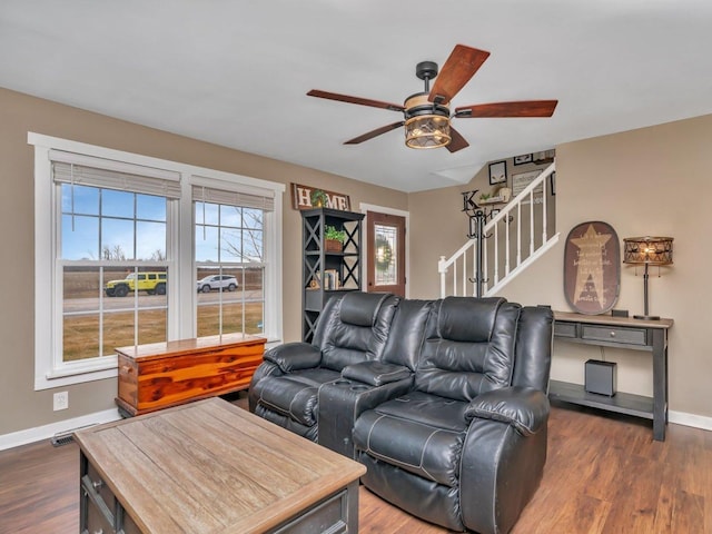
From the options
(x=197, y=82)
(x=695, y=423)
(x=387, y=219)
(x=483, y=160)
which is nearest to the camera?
(x=197, y=82)

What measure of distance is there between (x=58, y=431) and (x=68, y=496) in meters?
1.02

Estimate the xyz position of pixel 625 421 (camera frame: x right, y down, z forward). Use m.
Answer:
(2.29, 1.31, 3.36)

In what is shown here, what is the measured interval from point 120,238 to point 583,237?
168 inches

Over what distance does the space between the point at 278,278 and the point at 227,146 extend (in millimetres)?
1514

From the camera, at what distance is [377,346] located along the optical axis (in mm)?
2916

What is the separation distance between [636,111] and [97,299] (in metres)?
4.69

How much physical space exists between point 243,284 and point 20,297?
6.15 ft

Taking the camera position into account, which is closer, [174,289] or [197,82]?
[197,82]

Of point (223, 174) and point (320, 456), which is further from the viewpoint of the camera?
point (223, 174)

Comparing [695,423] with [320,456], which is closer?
[320,456]

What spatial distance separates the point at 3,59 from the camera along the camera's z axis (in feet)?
7.94

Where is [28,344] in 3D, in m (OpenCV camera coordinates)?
(-2.40, 0.57, 2.90)

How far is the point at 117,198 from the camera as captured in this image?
11.2ft

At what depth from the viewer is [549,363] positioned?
7.54ft

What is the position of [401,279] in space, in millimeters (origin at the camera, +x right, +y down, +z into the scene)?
(706, 200, 6203)

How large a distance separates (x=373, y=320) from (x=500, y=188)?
3.04 metres

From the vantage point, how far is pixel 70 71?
256 centimetres

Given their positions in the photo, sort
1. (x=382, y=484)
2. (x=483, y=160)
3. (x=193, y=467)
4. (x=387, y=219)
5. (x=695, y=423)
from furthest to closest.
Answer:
(x=387, y=219) → (x=483, y=160) → (x=695, y=423) → (x=382, y=484) → (x=193, y=467)

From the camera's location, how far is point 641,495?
2232mm

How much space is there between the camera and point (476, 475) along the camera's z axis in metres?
1.77

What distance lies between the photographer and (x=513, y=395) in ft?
6.50

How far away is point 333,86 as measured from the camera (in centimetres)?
279
